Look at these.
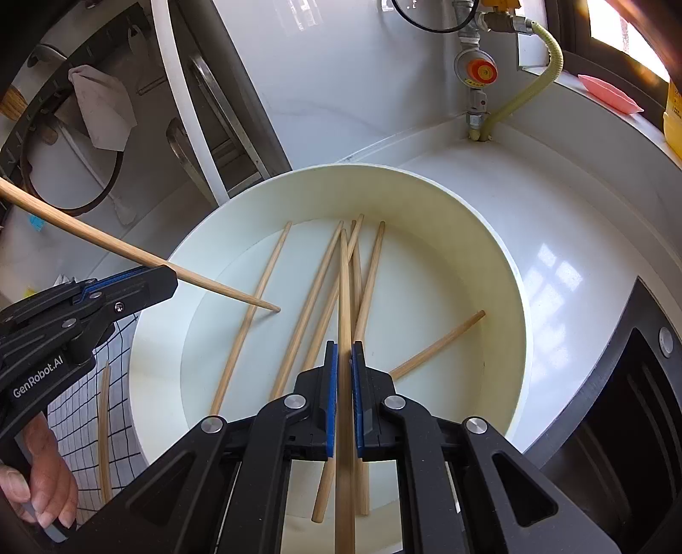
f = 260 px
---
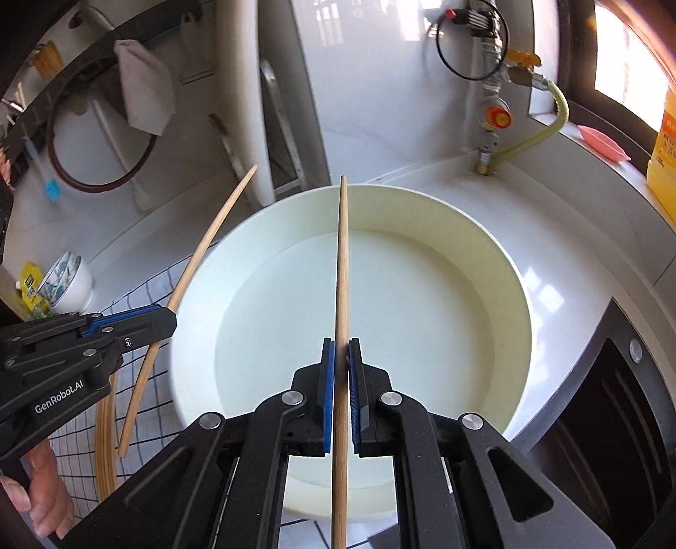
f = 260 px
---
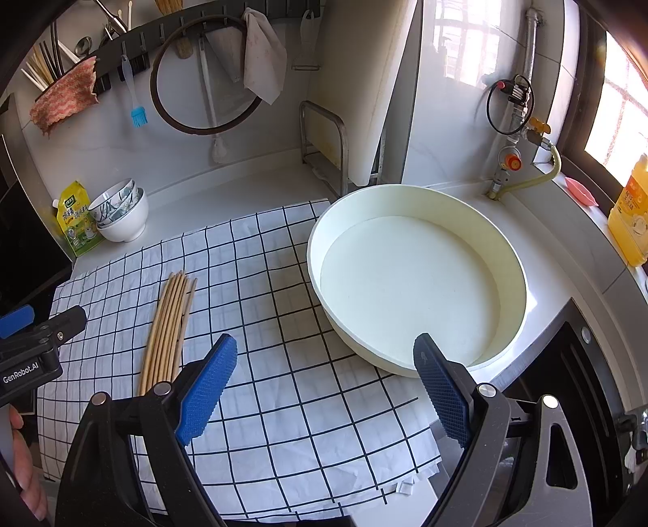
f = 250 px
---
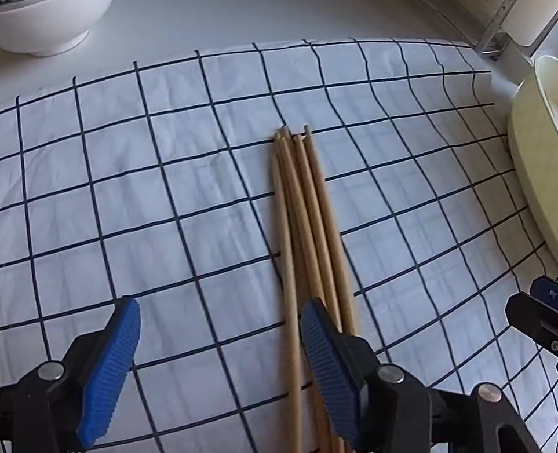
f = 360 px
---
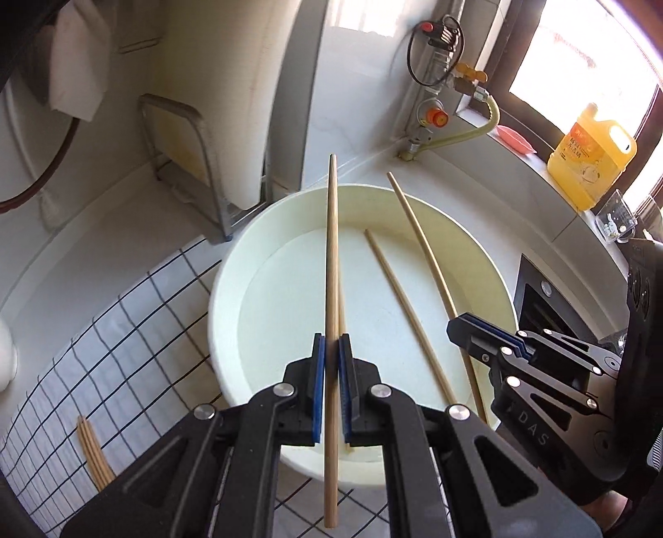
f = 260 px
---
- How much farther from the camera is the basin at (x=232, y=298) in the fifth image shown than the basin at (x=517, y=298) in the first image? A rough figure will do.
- 88 millimeters
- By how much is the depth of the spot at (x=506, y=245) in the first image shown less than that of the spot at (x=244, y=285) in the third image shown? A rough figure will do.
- 123 millimeters
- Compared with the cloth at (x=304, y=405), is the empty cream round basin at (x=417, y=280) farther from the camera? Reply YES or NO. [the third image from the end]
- YES
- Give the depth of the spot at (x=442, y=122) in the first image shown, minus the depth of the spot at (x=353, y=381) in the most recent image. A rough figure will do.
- 206 millimeters
